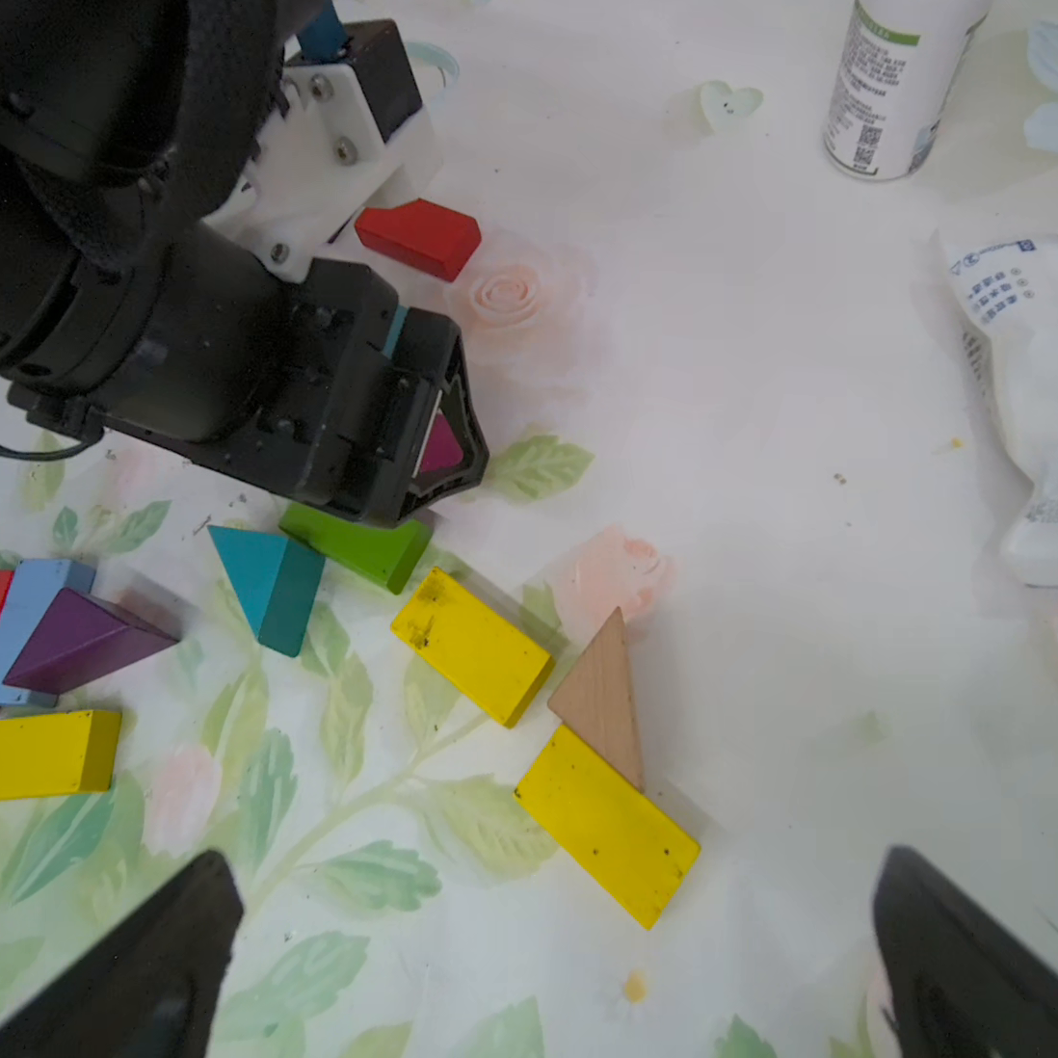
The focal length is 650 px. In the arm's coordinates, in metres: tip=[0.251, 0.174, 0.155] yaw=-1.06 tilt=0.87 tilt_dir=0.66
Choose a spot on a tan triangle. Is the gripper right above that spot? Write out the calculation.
Tan triangle: at (601, 695)
Spot straight below the gripper: (623, 832)
Error right in the image ≈ -0.005 m
Error up in the image ≈ 0.040 m
Image right, in the arm's axes = (cos(yaw), sin(yaw)) = (cos(-1.06), sin(-1.06)) = (0.489, -0.872)
Image up, in the arm's axes = (-sin(yaw), cos(yaw)) = (0.872, 0.489)
Move = error right × image right + error up × image up = -0.005 × (0.489, -0.872) + 0.040 × (0.872, 0.489) = (0.032, 0.024) m
Target = tip + move = (0.251, 0.174) + (0.032, 0.024) = (0.283, 0.198) m
Length of the move = √(0.032² + 0.024²) = 0.040 m
Lined up (within 0.02 m)? 0.040 ≥ 0.02, so no
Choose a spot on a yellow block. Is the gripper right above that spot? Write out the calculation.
Yellow block: at (604, 825)
Spot straight below the gripper: (623, 832)
Error right in the image ≈ -0.006 m
Error up in the image ≈ 0.001 m
Image right, in the arm's axes = (cos(yaw), sin(yaw)) = (cos(-1.06), sin(-1.06)) = (0.489, -0.872)
Image up, in the arm's axes = (-sin(yaw), cos(yaw)) = (0.872, 0.489)
Move = error right × image right + error up × image up = -0.006 × (0.489, -0.872) + 0.001 × (0.872, 0.489) = (-0.002, 0.006) m
Target = tip + move = (0.251, 0.174) + (-0.002, 0.006) = (0.249, 0.180) m
Length of the move = √((-0.002)² + 0.006²) = 0.006 m
Lined up (within 0.02 m)? 0.006 < 0.02, so yes
